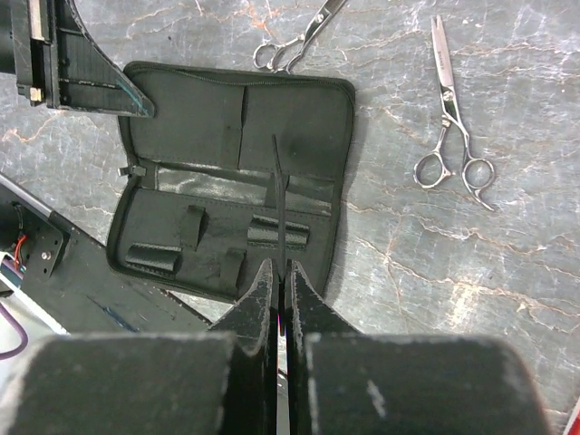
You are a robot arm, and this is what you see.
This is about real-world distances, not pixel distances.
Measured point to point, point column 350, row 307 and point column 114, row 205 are 30.0 cm apart.
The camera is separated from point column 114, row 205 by 42.2 cm.
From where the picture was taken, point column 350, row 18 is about 32.6 cm away.
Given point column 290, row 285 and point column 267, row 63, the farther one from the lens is point column 267, row 63.
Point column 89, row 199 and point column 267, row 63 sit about 27.7 cm from each other.
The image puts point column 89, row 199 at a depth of 44.0 cm.
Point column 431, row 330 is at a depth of 28.3 cm.
